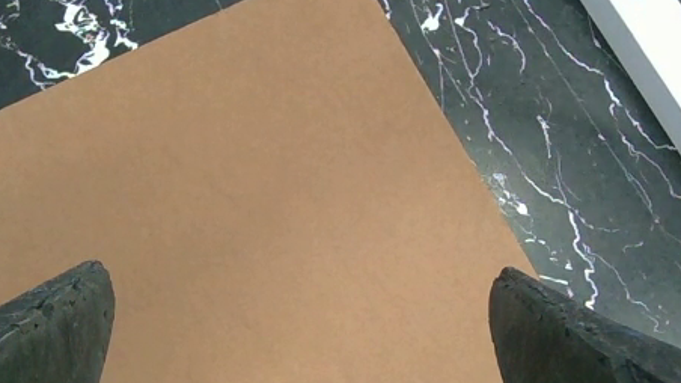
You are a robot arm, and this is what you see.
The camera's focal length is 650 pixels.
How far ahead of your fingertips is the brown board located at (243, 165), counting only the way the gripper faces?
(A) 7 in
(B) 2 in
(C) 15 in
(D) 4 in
(A)

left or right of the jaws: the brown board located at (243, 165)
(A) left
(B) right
(A)

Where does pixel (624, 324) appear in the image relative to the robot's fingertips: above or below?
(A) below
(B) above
(A)

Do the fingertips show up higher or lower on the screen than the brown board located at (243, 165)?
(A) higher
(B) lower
(B)

